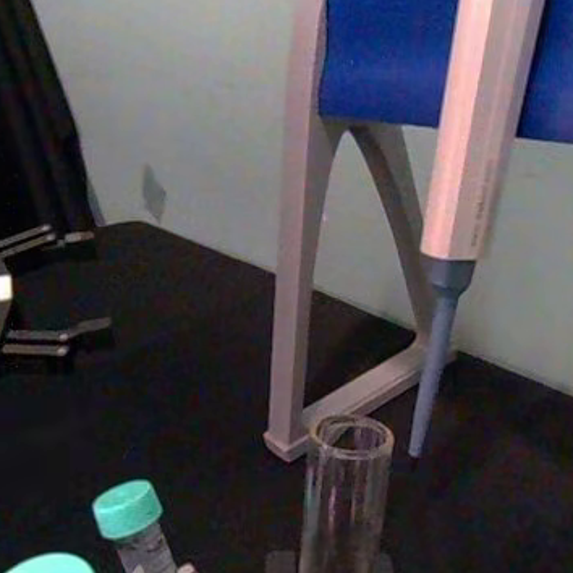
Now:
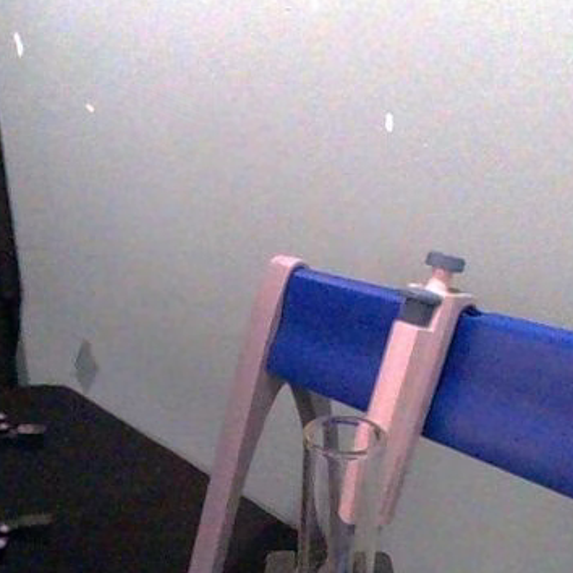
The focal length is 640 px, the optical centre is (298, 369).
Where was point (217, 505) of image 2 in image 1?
[289, 292]
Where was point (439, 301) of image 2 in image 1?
out of view
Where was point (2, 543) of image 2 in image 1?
[63, 351]
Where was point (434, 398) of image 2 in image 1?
[531, 76]
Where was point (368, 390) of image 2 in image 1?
[440, 95]
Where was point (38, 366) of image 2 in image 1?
[110, 206]
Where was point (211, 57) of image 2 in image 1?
out of view
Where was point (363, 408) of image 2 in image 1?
[439, 126]
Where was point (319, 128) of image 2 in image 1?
out of view
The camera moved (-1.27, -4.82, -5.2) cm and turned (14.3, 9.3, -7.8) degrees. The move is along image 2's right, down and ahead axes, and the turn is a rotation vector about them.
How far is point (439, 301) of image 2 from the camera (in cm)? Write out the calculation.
Match in image 1: out of view, so can't triangulate
Depth: about 29.0 cm
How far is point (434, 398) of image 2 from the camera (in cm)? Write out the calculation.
Match in image 1: (531, 76)
Lens distortion: small
With the camera's turn undone = (531, 76) rotated by (-14.3, -9.3, 7.8) degrees = (430, 284)
Parallax in y = 284 - 398 = -114 px
Pixels from centre = 284 - 369 = -85 px
Depth = (focal length * move down - pixels from centre * move ahead) / parallax = (640 * (-4.82) - (-85) * (-5.2)) / (-114) = (-3084.8 - 442) / (-114) = -3526.8 / (-114) = 30.9 cm
